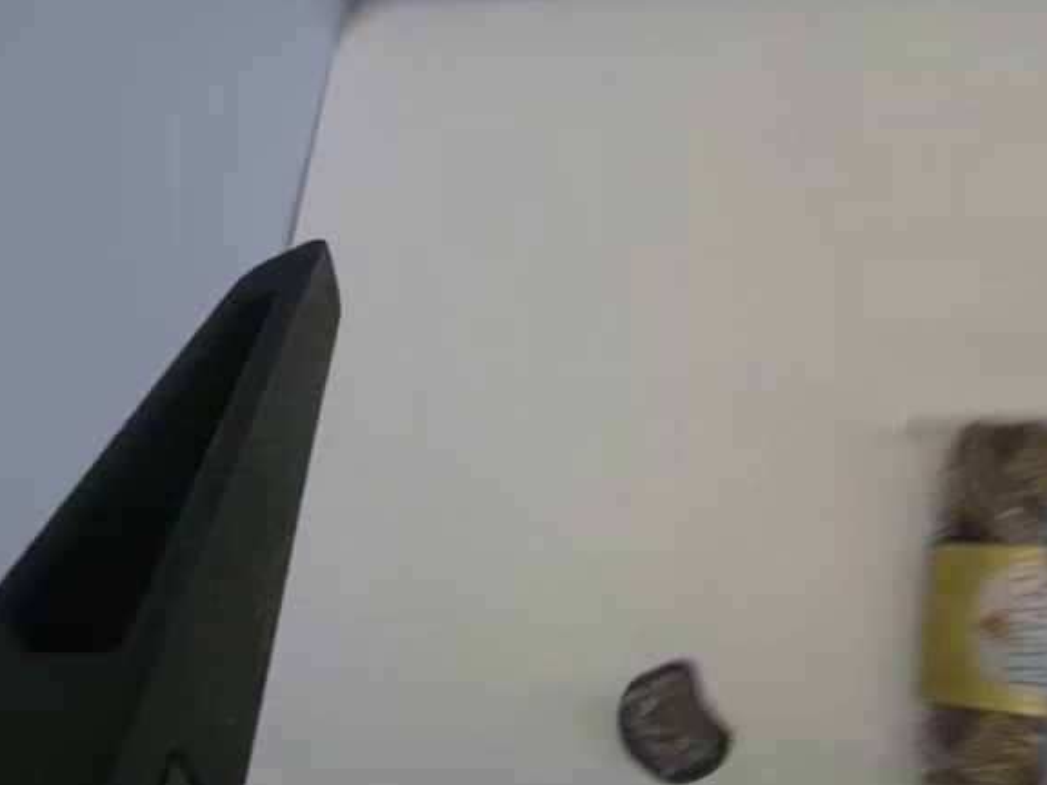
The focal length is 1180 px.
- Judging by the image, how wide do you think the capsule is, in centimeters? Spell it out.
- three centimetres
